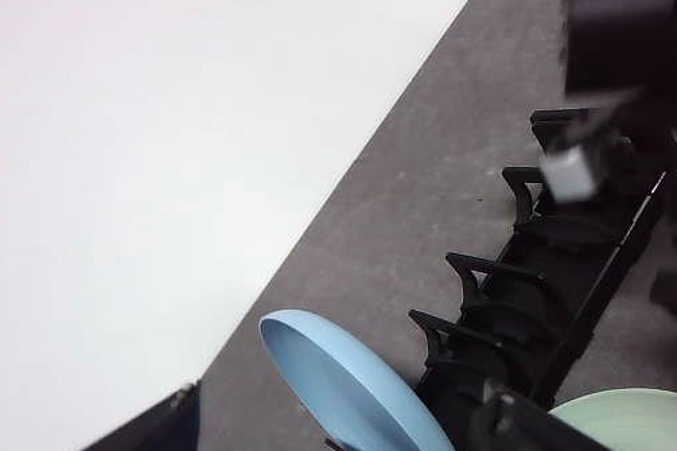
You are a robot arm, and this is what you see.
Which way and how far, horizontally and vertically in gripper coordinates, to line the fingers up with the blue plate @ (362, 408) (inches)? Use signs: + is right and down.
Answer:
0.7, 8.1
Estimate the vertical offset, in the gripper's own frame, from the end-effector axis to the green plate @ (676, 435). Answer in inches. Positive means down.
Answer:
6.4
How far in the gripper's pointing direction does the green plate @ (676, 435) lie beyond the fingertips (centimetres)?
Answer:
22.0
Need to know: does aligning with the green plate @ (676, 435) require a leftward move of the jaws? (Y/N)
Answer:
N
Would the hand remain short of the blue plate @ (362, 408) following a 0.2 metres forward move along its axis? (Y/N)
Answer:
Y
